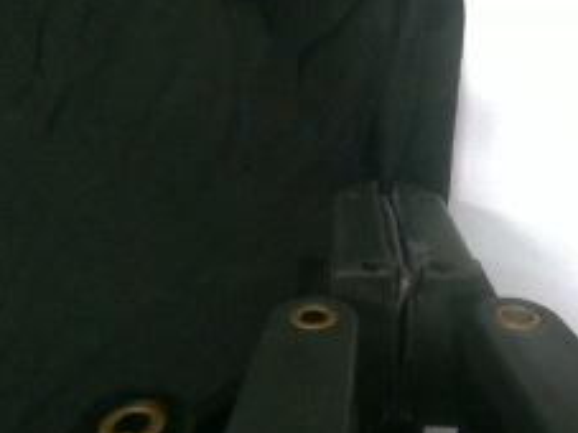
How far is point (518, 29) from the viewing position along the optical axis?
130 mm

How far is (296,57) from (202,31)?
3.0cm

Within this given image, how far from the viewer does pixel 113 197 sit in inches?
5.94

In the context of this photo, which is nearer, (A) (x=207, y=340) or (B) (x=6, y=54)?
(A) (x=207, y=340)

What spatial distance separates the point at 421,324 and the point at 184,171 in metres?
0.090

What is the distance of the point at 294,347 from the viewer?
0.066 meters

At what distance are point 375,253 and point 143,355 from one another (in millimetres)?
81

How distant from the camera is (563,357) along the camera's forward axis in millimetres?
61

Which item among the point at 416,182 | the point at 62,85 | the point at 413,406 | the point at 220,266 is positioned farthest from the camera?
the point at 62,85

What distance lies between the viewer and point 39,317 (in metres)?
0.145

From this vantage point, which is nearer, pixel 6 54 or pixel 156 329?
pixel 156 329

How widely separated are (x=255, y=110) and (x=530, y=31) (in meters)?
0.073

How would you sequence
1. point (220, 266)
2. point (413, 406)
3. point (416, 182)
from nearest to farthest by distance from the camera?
point (413, 406), point (416, 182), point (220, 266)

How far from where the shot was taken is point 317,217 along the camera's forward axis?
13.6 centimetres

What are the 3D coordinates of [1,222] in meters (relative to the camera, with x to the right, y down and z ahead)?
(-0.077, 0.002, 0.154)

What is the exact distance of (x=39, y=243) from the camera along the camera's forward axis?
0.493 ft

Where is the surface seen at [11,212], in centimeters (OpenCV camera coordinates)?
(-7.4, -0.1, 15.4)

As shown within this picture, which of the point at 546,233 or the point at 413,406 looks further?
the point at 546,233

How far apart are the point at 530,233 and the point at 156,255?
92 mm

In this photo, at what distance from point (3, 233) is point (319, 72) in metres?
0.094

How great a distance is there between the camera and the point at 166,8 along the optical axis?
161 mm

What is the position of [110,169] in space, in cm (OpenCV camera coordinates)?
(-4.8, -1.3, 15.4)

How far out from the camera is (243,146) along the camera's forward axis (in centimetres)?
14.7
